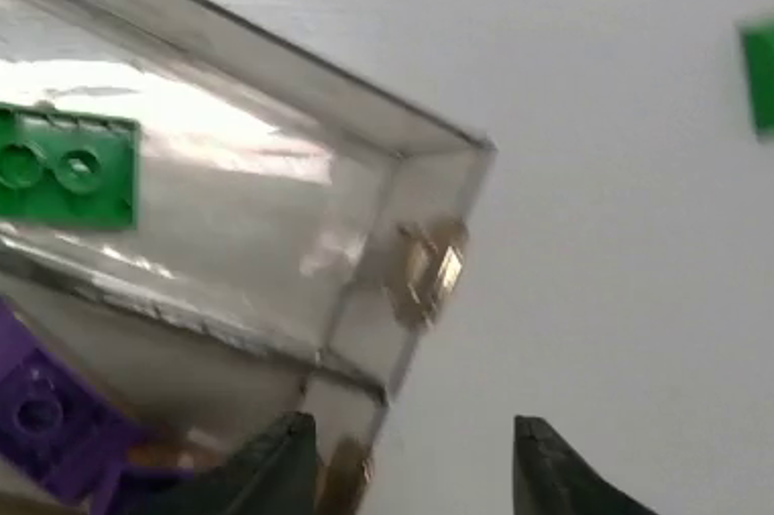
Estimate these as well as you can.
Distance from the fingertips to the green brick at (43, 163): 14 cm.
Distance from the fingertips to the purple brick at (27, 414): 14 cm.
